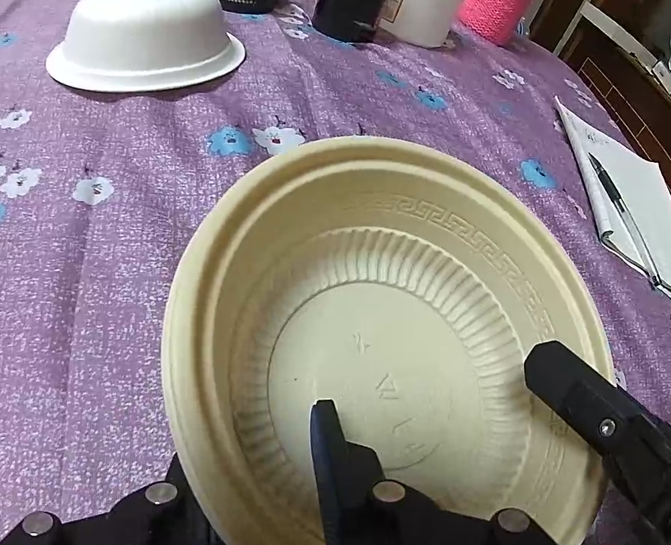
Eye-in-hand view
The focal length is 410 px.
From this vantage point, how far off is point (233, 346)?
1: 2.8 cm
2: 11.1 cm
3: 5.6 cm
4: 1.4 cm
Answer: 2
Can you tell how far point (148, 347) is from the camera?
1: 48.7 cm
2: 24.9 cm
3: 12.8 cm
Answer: 3
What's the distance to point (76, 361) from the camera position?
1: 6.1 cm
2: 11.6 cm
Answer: 2
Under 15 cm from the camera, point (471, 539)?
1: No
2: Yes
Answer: 2
